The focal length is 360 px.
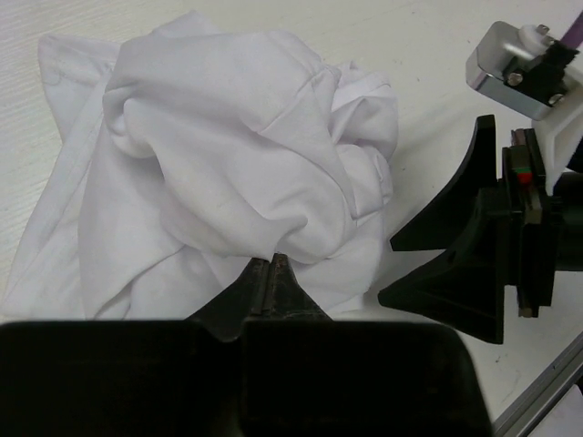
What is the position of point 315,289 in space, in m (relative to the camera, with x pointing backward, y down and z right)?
(-0.244, 0.046, 0.021)

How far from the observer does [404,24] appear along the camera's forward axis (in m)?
0.341

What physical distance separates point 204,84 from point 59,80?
0.133 metres

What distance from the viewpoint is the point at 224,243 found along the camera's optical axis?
18.5cm

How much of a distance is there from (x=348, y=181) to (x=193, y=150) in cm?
8.8

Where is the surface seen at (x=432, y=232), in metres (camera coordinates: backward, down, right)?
(-0.274, 0.008, 0.113)

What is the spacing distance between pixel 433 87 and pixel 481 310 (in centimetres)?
22.7

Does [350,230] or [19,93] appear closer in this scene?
[350,230]

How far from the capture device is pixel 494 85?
6.40 inches

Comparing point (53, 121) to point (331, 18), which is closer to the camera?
point (53, 121)

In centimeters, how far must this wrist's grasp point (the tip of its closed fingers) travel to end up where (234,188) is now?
5.0

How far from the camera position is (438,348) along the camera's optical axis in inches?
1.30

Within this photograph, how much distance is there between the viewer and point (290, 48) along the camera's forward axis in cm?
20.6

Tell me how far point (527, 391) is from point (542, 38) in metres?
0.337

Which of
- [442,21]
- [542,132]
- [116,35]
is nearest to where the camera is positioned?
[542,132]

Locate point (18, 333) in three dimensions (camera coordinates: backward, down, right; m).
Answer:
(-0.034, 0.011, -0.026)

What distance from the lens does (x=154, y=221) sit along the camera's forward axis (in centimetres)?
21.7

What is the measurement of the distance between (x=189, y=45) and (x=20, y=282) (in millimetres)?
183

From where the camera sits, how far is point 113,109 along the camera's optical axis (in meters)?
0.195

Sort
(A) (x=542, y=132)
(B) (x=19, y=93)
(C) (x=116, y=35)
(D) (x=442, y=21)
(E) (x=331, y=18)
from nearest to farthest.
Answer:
(A) (x=542, y=132) → (B) (x=19, y=93) → (C) (x=116, y=35) → (E) (x=331, y=18) → (D) (x=442, y=21)

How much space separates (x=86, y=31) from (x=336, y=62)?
19.8cm

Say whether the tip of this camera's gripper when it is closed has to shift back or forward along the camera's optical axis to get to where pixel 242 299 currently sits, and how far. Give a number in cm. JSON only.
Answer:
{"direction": "back", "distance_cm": 5.5}

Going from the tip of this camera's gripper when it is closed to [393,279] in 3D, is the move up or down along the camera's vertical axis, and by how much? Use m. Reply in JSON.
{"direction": "down", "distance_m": 0.033}

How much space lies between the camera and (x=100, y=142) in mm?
224

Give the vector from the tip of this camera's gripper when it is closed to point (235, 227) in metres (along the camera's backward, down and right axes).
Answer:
(-0.026, -0.014, -0.019)

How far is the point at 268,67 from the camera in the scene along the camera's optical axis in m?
0.193

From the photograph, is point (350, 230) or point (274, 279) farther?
point (350, 230)
